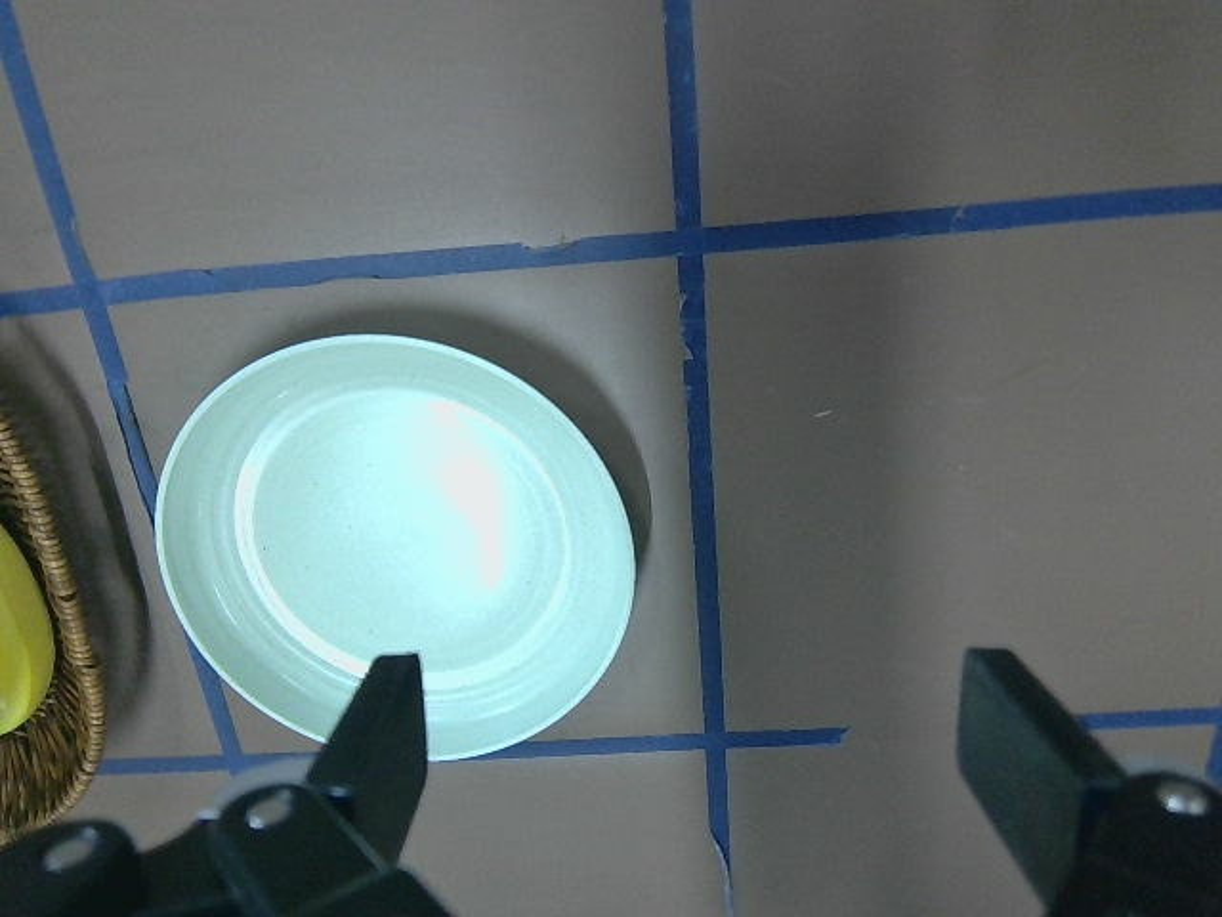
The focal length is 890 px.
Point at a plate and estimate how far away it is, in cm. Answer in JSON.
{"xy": [371, 495], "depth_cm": 37.5}
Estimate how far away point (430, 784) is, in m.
0.443
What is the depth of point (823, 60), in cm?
31.1
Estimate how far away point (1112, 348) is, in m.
0.346
